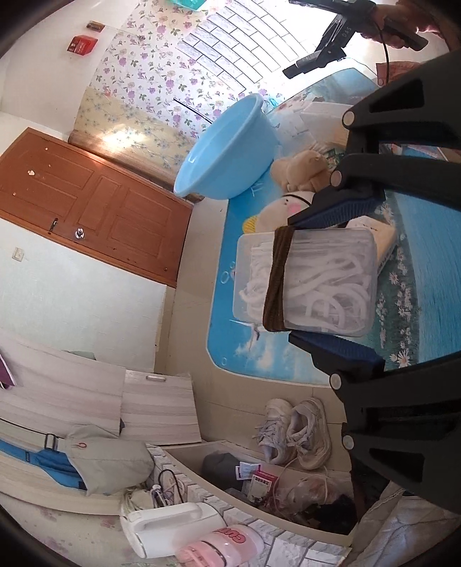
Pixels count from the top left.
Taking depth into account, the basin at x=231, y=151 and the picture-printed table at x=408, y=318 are 29.9 cm apart.
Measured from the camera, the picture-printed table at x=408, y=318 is 12.9 cm away.
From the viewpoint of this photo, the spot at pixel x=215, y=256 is 145.5 cm away.
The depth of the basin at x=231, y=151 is 27.6 cm.
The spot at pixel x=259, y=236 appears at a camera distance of 11.6 cm.
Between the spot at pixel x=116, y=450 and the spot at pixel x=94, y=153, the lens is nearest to the spot at pixel x=116, y=450.
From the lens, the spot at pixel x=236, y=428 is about 84.9 cm away.
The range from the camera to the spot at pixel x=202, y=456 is 72.7 cm.
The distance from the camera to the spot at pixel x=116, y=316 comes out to 134.1 cm.
